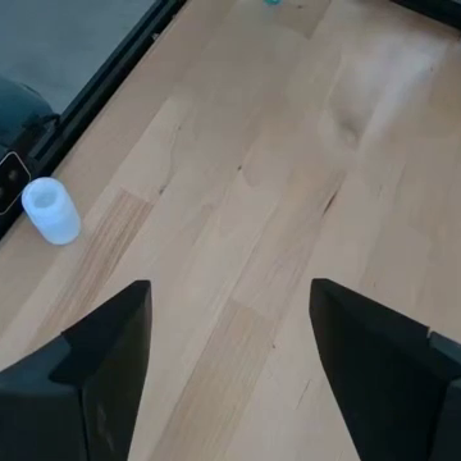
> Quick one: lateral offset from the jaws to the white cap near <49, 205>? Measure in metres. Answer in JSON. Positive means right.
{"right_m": -0.125}
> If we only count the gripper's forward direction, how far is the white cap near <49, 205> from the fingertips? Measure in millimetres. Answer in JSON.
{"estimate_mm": 200}
